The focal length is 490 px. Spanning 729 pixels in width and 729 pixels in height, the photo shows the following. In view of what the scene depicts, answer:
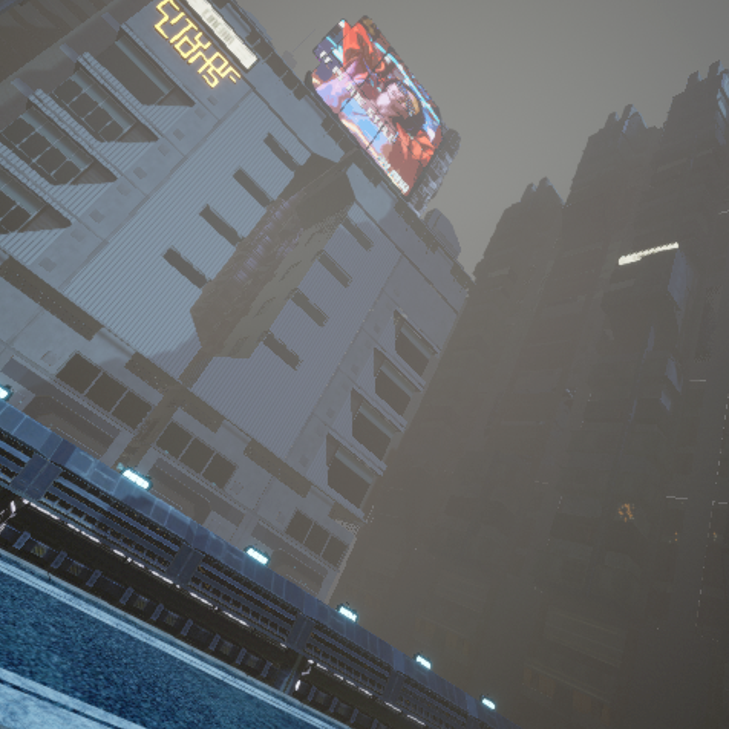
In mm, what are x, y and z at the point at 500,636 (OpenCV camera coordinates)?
(11619, 23757, 45478)

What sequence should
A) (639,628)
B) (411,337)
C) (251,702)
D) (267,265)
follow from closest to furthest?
(251,702) → (639,628) → (411,337) → (267,265)

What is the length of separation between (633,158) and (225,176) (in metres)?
63.4

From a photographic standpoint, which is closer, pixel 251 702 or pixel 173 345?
pixel 251 702

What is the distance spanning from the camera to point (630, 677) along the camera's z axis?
37566 mm

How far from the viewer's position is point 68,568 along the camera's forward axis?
15636 mm

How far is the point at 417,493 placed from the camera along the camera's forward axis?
197 feet

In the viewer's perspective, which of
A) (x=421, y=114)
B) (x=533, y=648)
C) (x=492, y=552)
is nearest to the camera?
(x=533, y=648)

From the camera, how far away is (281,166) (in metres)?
52.3

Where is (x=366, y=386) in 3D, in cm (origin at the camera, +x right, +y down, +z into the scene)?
(2, 244, 5685)

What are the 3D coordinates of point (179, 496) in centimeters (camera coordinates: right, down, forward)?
(-1646, 1167, 4242)

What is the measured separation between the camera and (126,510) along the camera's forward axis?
54.3ft

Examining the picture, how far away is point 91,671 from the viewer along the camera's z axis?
4.25 metres

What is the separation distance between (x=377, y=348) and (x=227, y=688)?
171 ft

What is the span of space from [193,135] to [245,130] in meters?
6.08

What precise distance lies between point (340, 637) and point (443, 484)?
41.6 m

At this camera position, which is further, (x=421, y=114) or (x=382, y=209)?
(x=421, y=114)

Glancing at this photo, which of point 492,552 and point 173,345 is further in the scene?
point 492,552

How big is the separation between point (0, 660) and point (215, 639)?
57.2 feet

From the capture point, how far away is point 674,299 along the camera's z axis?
165 feet

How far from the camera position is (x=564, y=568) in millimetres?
41806

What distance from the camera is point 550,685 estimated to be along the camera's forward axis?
39683 mm

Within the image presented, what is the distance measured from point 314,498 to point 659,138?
7189 centimetres
